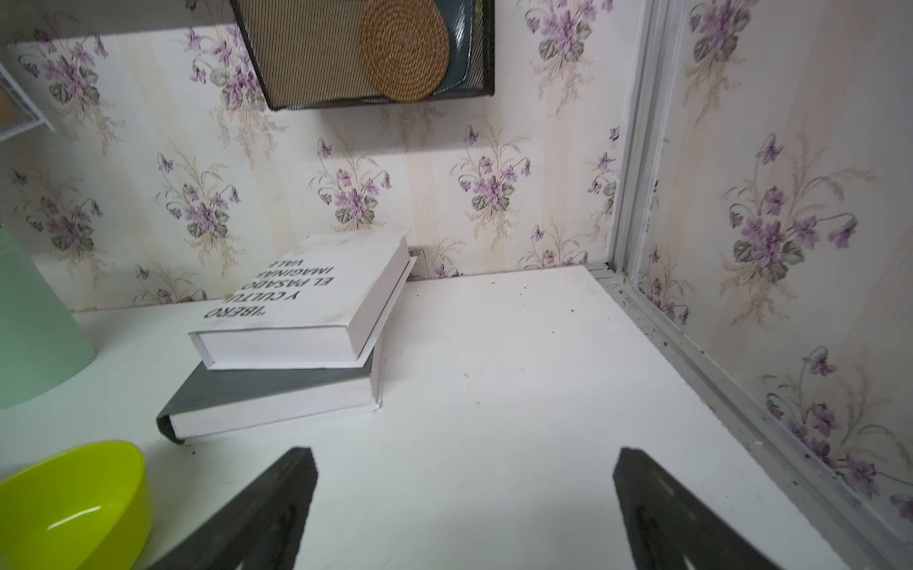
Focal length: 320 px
How far off is the plain lime bowl at pixel column 77, row 503 from the hand's fingertips? Report lengths in millimetres. Roughly is fine.

297

